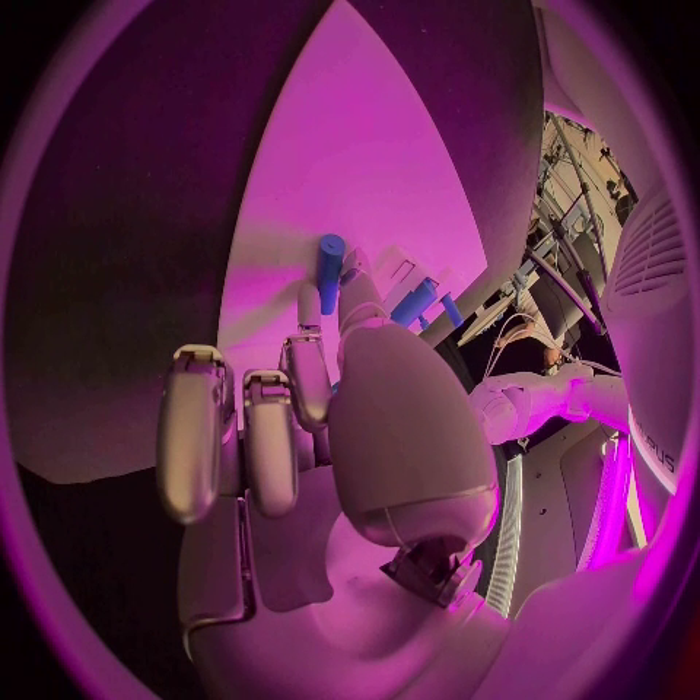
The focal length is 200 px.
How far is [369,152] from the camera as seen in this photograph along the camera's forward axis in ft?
0.246

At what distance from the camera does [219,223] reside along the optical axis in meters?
0.071

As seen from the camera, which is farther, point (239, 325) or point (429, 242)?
point (429, 242)

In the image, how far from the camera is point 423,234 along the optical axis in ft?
0.466

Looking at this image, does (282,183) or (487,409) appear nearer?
(282,183)

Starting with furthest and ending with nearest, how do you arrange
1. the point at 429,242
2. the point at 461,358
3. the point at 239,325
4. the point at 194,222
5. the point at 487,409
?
the point at 461,358 → the point at 487,409 → the point at 429,242 → the point at 239,325 → the point at 194,222

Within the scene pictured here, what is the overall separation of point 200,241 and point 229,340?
6.6cm

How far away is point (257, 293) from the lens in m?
0.109

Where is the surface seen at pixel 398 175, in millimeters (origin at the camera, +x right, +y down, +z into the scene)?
(30, -78, 91)

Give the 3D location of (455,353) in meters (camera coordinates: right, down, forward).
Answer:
(1.310, 0.042, 2.097)

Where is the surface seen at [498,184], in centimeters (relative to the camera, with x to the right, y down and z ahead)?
(15.2, -13.0, 13.2)

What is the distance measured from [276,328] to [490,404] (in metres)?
0.364

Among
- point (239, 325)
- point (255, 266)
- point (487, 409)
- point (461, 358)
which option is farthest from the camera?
point (461, 358)

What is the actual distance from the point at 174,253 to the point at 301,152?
0.222ft

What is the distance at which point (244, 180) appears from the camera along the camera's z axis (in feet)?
0.206

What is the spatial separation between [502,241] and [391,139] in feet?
1.008

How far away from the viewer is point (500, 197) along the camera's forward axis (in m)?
0.151

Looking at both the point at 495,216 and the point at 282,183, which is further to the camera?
the point at 495,216

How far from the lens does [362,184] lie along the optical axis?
0.087m

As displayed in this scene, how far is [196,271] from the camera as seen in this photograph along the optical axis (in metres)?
0.080

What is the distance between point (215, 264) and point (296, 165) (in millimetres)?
56

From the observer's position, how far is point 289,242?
9.5 centimetres

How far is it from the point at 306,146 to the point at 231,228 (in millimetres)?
44
